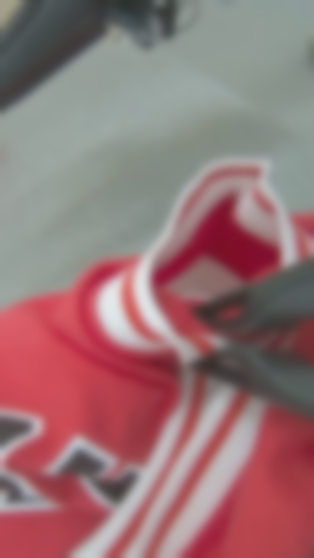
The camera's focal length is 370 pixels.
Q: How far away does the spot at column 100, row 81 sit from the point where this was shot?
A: In camera coordinates, the spot at column 100, row 81 has a depth of 0.386m.
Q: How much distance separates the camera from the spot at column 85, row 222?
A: Measured from the camera, the spot at column 85, row 222 is 0.275m away.
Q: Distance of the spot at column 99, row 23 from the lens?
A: Measured from the camera, the spot at column 99, row 23 is 0.175m away.
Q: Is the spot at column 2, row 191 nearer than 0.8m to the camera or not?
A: Yes.
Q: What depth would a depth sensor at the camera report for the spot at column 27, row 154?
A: In camera coordinates, the spot at column 27, row 154 has a depth of 0.365m.
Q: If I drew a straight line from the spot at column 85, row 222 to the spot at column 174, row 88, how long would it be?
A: The spot at column 174, row 88 lies at a distance from the spot at column 85, row 222 of about 0.143m.
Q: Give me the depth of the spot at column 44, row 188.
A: The distance between the camera and the spot at column 44, row 188 comes out to 0.320m.
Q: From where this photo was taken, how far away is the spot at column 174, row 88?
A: From where the picture was taken, the spot at column 174, row 88 is about 0.331m away.
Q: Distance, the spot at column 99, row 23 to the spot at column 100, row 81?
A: The real-world distance between the spot at column 99, row 23 and the spot at column 100, row 81 is approximately 0.227m.
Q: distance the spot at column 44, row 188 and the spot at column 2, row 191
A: The spot at column 44, row 188 and the spot at column 2, row 191 are 0.050m apart.
